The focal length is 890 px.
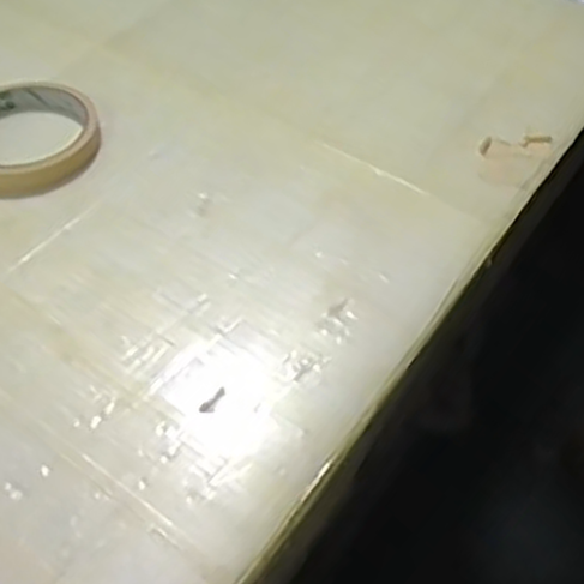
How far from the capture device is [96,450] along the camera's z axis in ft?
1.482

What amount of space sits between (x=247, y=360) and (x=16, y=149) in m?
0.221

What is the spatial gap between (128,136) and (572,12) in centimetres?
36.3

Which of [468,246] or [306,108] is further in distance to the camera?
[306,108]

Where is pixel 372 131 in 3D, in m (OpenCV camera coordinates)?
(0.056, -0.111, 0.606)

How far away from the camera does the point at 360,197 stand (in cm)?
56.1

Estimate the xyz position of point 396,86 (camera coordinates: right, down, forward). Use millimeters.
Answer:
(76, -151, 638)

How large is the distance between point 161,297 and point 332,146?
168mm

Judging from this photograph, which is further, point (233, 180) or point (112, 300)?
point (233, 180)

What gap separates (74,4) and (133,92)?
0.495 feet

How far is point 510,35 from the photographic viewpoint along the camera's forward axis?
667mm

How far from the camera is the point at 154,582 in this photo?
1.360 ft

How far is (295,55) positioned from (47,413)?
0.333m

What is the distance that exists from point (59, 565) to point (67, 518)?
0.83 inches

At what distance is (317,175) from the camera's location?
1.901 feet

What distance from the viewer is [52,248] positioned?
54.2 centimetres

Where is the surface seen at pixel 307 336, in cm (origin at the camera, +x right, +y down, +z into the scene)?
(0.9, 2.3, 49.8)

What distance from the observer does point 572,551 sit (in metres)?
1.187

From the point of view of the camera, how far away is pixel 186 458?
44.6 centimetres

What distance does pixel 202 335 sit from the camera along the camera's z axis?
496mm
